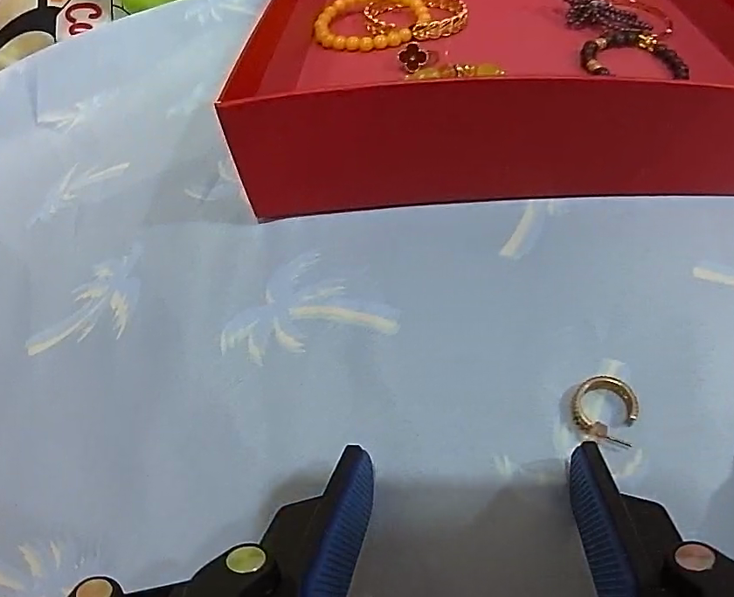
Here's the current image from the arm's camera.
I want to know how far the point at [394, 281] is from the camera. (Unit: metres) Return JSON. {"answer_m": 0.164}
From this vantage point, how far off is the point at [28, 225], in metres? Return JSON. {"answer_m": 0.222}
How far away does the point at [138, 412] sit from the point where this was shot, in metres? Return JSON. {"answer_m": 0.151}
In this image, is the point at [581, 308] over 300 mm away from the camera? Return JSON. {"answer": false}
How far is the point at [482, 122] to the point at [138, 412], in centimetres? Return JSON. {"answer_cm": 13.5}
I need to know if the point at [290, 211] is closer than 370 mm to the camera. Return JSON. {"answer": true}
